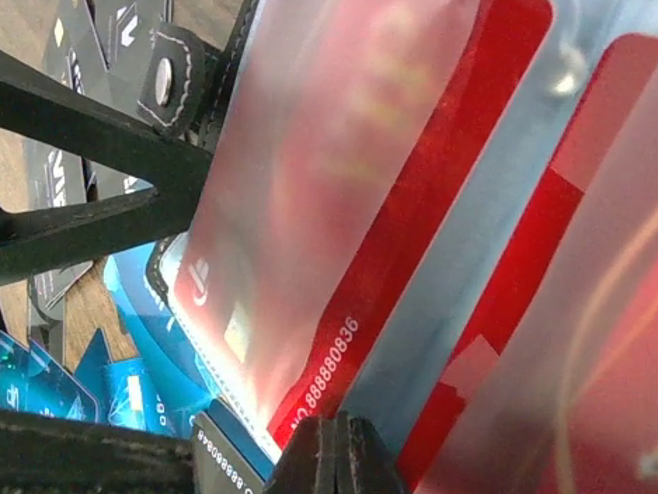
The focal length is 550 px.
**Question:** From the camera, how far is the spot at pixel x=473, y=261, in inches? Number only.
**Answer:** 2.9

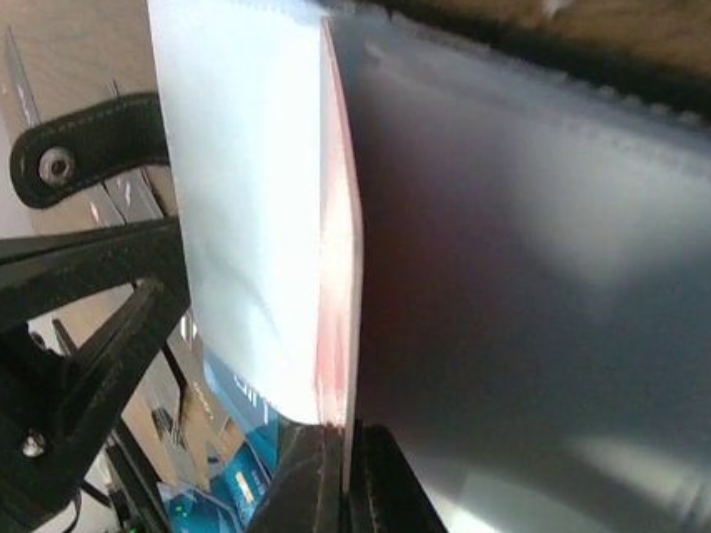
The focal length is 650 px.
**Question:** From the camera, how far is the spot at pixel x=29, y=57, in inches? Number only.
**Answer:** 13.6

